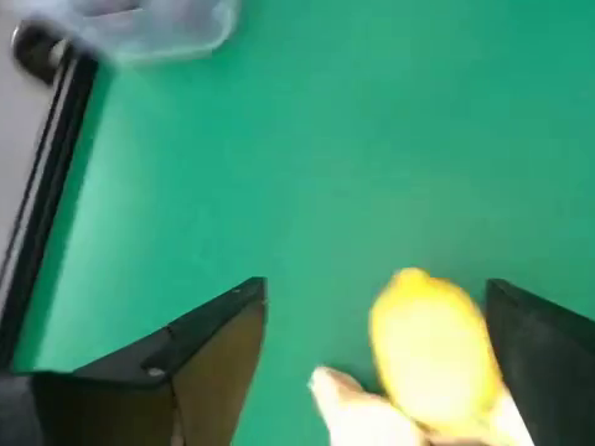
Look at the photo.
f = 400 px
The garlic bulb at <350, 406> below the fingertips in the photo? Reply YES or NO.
YES.
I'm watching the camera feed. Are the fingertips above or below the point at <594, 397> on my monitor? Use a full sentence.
The fingertips appear above the point at <594, 397> in the 2D image.
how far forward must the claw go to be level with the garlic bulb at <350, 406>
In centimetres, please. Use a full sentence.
Projected onto the approach axis, the distance from the fingertips to the garlic bulb at <350, 406> comes to 5.3 centimetres.
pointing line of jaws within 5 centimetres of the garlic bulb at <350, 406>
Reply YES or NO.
NO
